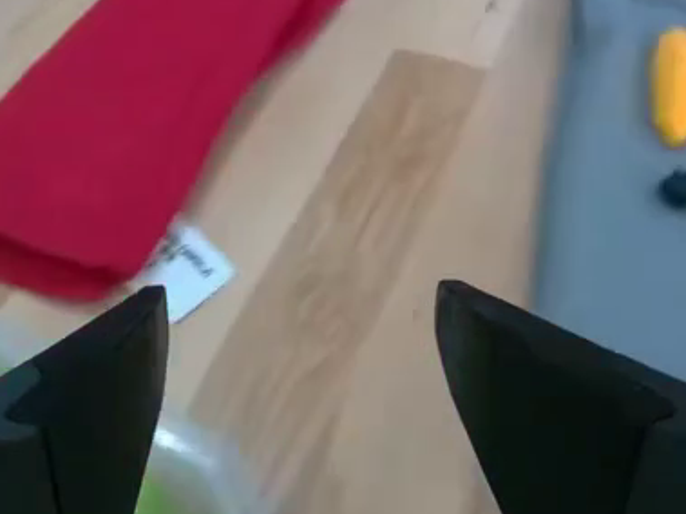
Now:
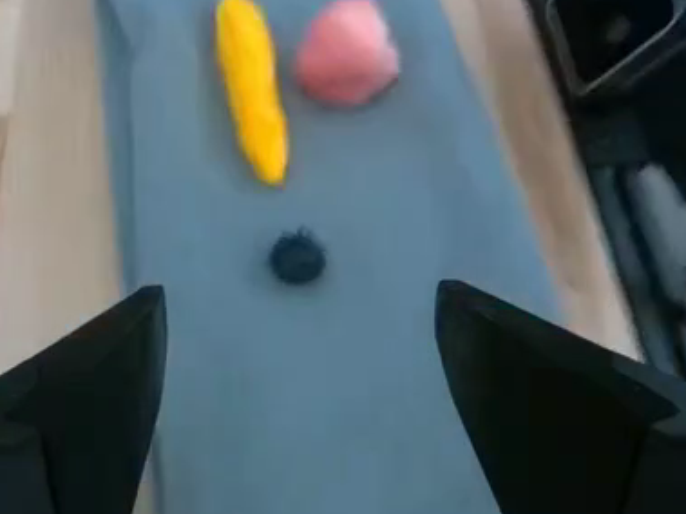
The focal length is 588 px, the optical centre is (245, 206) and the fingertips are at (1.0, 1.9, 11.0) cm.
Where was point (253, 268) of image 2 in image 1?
[643, 193]
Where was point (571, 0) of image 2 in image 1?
out of view
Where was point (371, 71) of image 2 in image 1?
out of view
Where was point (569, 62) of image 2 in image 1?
out of view
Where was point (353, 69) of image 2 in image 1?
out of view
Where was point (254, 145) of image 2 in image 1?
[669, 116]
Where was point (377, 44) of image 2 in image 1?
out of view
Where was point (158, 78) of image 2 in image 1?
[602, 67]
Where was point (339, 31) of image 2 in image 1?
out of view
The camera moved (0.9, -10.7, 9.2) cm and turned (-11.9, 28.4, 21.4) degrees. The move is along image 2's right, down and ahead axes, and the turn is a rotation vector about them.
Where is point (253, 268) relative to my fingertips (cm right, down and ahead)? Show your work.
Match in image 1: (643, 193)
Lens distortion: small
Without the rotation = (643, 193) rotated by (11.9, -28.4, -21.4) degrees = (269, 4)
Disparity in y = 4 - 268 = -264 px
Pixels from centre = 4 - 206 = -202 px
Depth = (focal length · move down - pixels from centre · move ahead) / disparity = (588 · (-10.7) - (-202) · 9.2) / (-264) = (-6291.6 - (-1858.4)) / (-264) = -4433.2 / (-264) = 16.8 cm
Right of the camera = (x - centre x) · depth / focal length = (253 - 245) · 16.8 / 588 = 0.2 cm
Down from the camera = (y - centre y) · depth / focal length = (268 - 206) · 16.8 / 588 = 1.8 cm
Offset = (right, down, depth) - fingertips = (0.2, 1.8, 16.8) - (1.0, 1.9, 11.0) = (-0.8, -0.1, 5.8) cm
Between the fingers? no
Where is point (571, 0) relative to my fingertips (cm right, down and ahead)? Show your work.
Match in image 1: out of view, so can't triangulate
Depth ≈ 19.5 cm
Right of the camera = (x - centre x) · depth / focal length = (571 - 245) · 19.5 / 588 = 10.8 cm
Down from the camera = (y - centre y) · depth / focal length = (0 - 206) · 19.5 / 588 = -6.8 cm
Offset = (right, down, depth) - fingertips = (10.8, -6.8, 19.5) - (1.0, 1.9, 11.0) = (9.8, -8.7, 8.5) cm
Between the fingers? no
